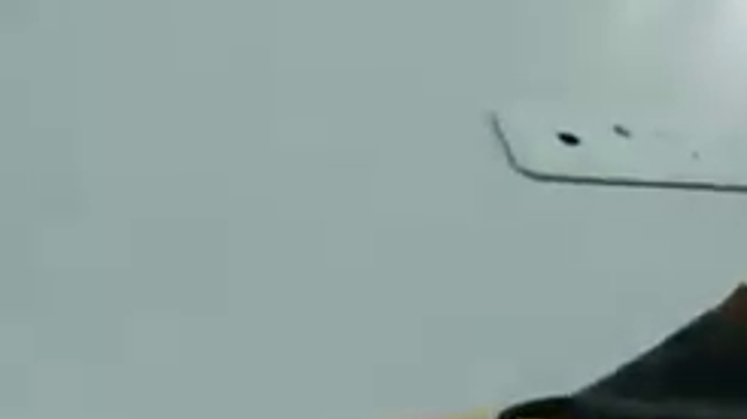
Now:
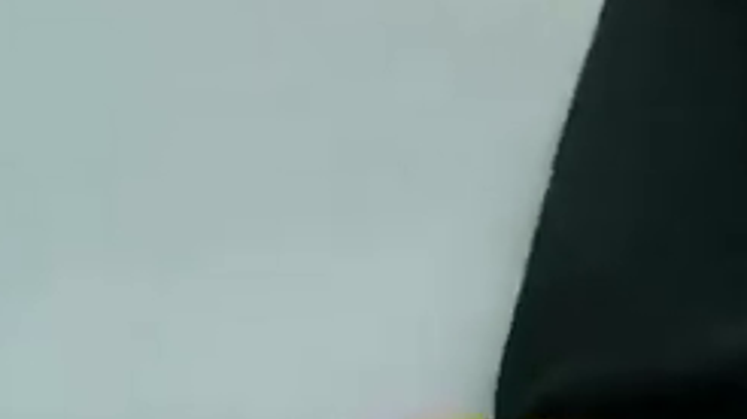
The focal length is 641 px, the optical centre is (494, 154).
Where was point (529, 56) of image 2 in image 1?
out of view
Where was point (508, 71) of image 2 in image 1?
out of view
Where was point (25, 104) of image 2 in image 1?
out of view
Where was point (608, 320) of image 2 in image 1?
out of view
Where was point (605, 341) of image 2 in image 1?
out of view
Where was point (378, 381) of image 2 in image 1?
out of view
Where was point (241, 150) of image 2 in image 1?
out of view
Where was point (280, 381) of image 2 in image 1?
out of view
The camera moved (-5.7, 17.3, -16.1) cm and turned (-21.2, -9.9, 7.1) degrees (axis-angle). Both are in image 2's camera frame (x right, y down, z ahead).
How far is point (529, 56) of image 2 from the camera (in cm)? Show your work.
In image 1: out of view, so can't triangulate
Estimated depth ≈ 22.5 cm
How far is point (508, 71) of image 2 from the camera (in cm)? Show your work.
In image 1: out of view, so can't triangulate
Estimated depth ≈ 22.0 cm
